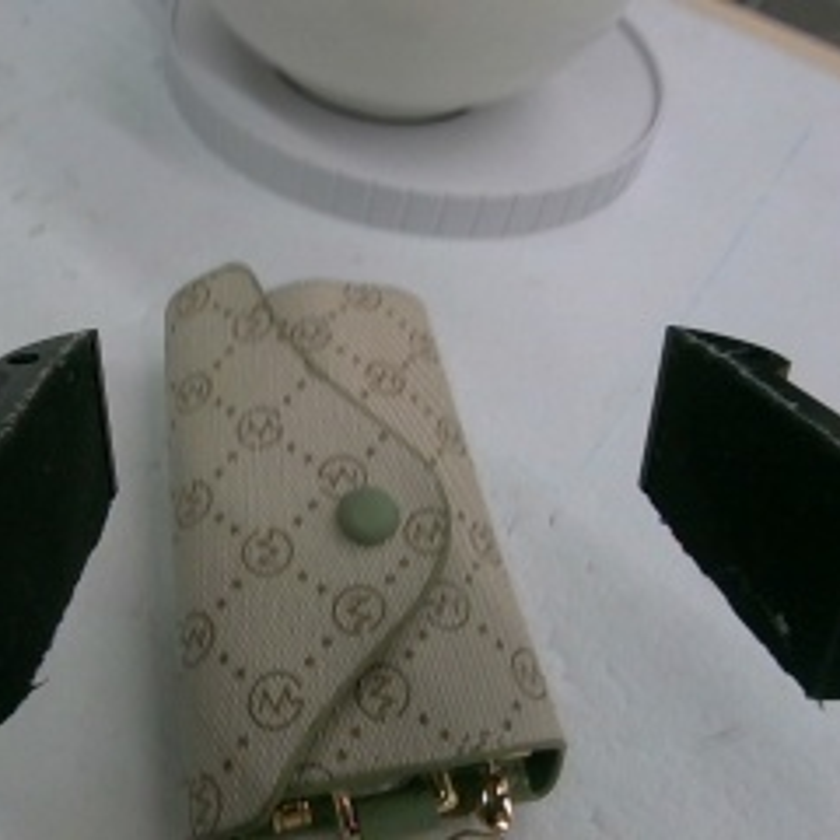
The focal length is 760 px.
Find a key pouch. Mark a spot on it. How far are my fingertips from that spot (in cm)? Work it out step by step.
Where the fingertips would meet: pixel (377, 463), depth ≈ 11.2 cm
Key pouch: pixel (372, 729), depth ≈ 11.2 cm
Ahead = object depth - fingertip depth = 11.2 - 11.2 = 0.0 cm
Right of the fingertips ≈ -0.1 cm
Down from the fingertips ≈ 3.9 cm
Distance = √(ahead² + right² + down²) = √(0.0² + (-0.1)² + 3.9²) = 3.9 cm
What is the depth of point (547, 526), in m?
0.17
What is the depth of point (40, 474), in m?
0.09
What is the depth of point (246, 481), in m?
0.13
